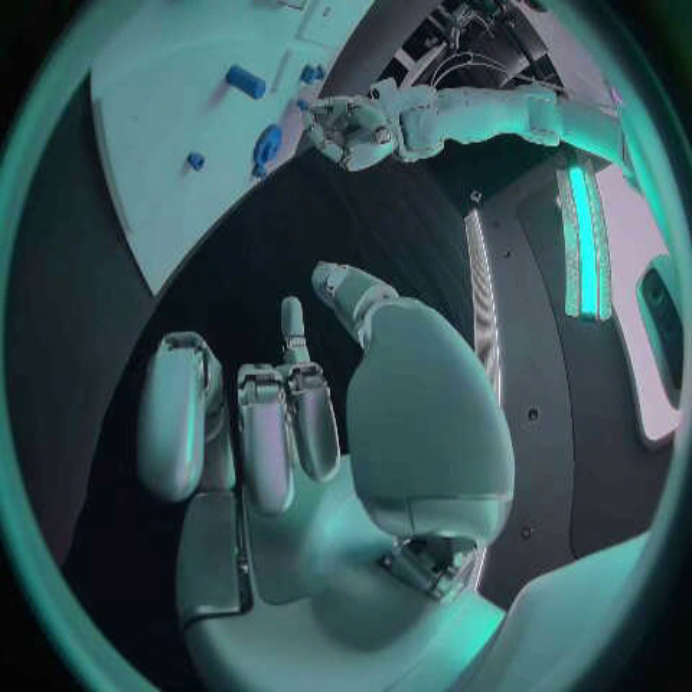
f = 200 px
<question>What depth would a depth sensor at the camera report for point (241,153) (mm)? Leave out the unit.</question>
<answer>198</answer>
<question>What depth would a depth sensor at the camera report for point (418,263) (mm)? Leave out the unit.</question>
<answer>1126</answer>
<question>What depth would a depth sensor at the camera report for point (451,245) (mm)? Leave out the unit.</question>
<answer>1675</answer>
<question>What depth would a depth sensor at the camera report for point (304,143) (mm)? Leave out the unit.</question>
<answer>376</answer>
